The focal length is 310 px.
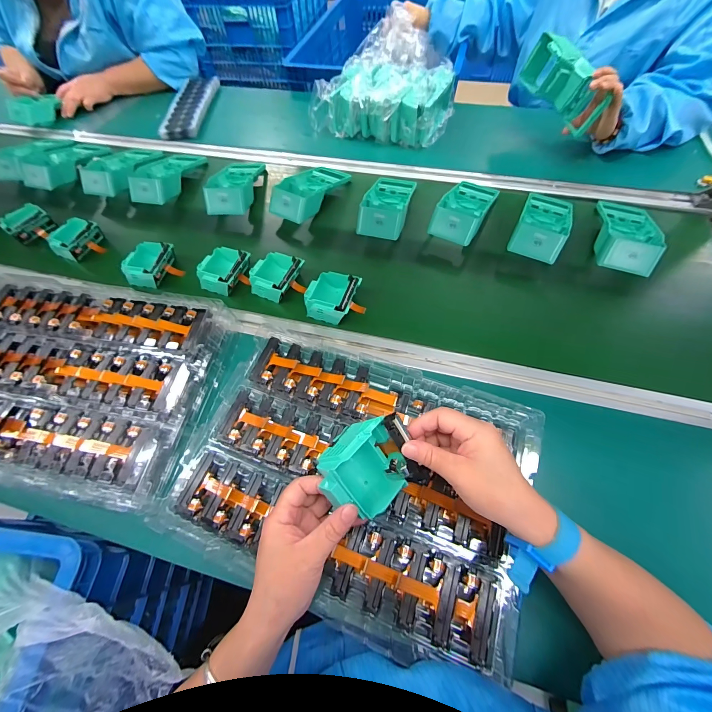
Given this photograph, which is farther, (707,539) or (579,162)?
(579,162)

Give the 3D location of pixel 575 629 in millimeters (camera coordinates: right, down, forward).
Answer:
(206, 258, 294)

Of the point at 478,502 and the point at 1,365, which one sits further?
the point at 1,365

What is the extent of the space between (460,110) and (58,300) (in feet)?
3.245

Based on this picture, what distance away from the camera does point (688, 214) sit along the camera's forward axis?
609mm

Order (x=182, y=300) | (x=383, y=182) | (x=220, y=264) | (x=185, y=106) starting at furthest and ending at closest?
(x=185, y=106), (x=383, y=182), (x=220, y=264), (x=182, y=300)

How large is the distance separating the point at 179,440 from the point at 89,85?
1.110 meters

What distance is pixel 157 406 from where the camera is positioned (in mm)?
380

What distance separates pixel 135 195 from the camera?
625 millimetres

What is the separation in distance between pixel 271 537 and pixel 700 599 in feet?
2.226

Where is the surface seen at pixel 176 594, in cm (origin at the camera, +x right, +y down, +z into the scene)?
(-29.0, 38.6, 50.4)

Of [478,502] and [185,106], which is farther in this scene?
[185,106]

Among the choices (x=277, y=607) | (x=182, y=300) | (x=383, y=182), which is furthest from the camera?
(x=383, y=182)

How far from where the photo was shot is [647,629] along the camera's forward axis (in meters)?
0.245

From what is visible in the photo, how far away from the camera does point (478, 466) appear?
10.19 inches

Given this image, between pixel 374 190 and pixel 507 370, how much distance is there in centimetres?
43.1

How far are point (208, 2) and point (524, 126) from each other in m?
1.462

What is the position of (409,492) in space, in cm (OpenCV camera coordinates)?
(5.8, 14.8, 33.8)

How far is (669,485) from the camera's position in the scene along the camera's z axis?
0.504 m

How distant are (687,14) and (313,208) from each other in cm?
86.3

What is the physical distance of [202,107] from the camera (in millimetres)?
822

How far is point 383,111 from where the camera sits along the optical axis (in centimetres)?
68.1

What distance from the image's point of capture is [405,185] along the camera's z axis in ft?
2.112
